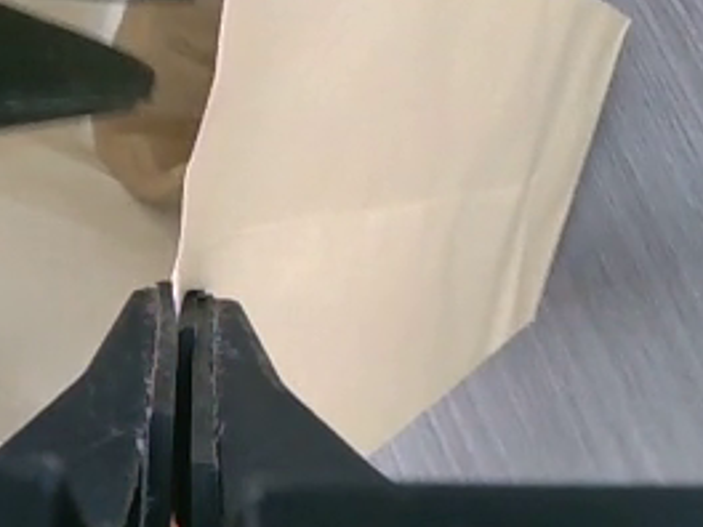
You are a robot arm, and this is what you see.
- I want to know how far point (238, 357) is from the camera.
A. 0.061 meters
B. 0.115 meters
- B
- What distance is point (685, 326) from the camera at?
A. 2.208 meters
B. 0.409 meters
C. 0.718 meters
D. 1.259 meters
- B
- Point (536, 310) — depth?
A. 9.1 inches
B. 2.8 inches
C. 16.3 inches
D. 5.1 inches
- C
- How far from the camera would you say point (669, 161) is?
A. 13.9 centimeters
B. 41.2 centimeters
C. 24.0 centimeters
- B
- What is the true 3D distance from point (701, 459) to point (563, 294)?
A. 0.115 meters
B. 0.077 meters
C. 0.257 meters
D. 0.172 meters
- B
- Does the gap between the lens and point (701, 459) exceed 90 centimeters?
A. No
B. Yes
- A
